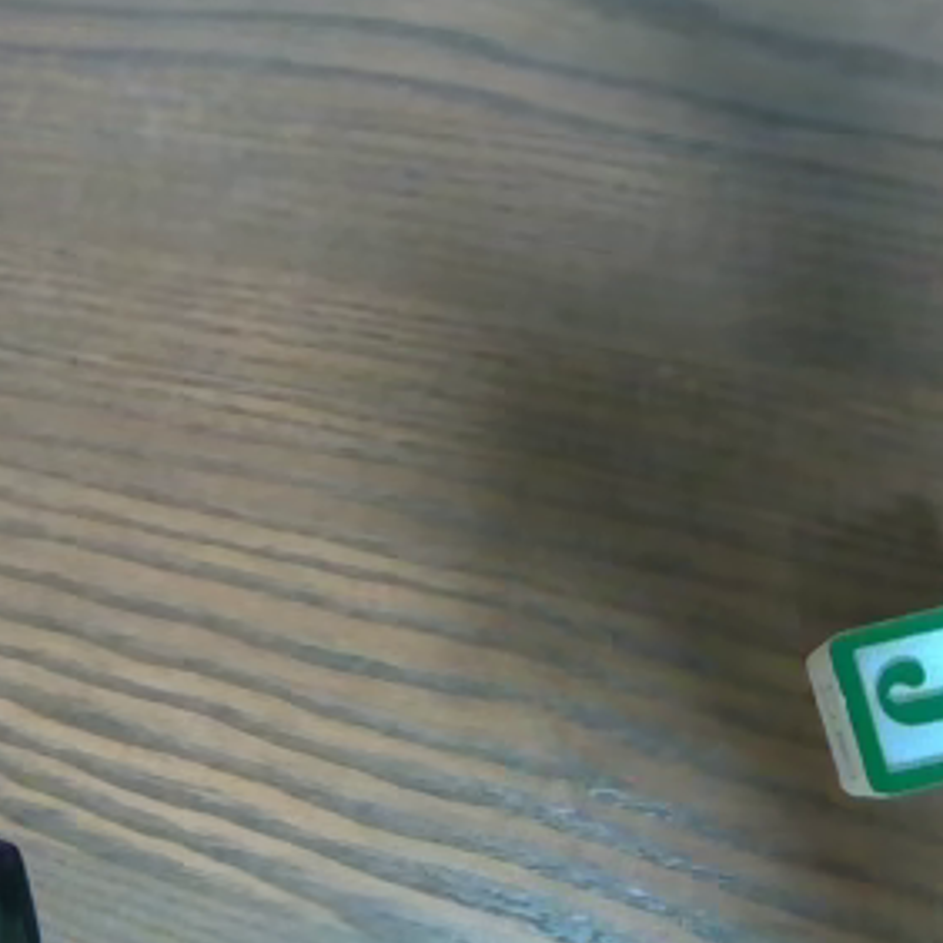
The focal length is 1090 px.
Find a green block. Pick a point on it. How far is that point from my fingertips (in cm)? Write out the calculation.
Where the fingertips would meet: at (500, 907), depth ≈ 9.5 cm
Green block: at (911, 673), depth ≈ 19.7 cm
Ahead = object depth - fingertip depth = 19.7 - 9.5 = 10.2 cm
Right of the fingertips ≈ 7.3 cm
Down from the fingertips ≈ -0.6 cm
Distance = √(ahead² + right² + down²) = √(10.2² + 7.3² + (-0.6)²) = 12.6 cm
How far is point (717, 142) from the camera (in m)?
0.26
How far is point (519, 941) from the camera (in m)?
0.22
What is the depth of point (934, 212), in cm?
24.7
